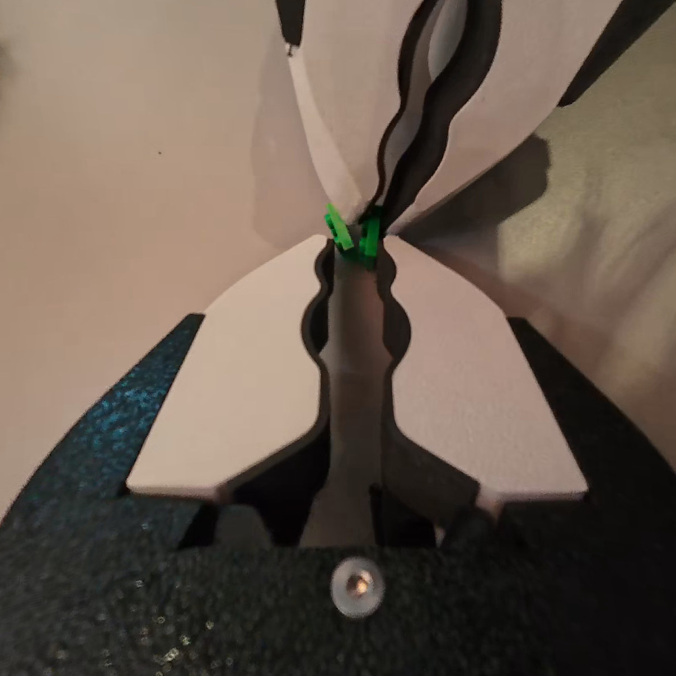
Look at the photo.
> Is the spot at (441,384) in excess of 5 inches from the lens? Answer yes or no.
No
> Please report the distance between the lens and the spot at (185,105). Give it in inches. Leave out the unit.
6.4
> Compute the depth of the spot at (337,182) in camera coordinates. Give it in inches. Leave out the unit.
4.5
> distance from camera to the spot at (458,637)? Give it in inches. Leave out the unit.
2.0
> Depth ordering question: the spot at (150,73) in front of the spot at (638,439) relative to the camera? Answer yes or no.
No
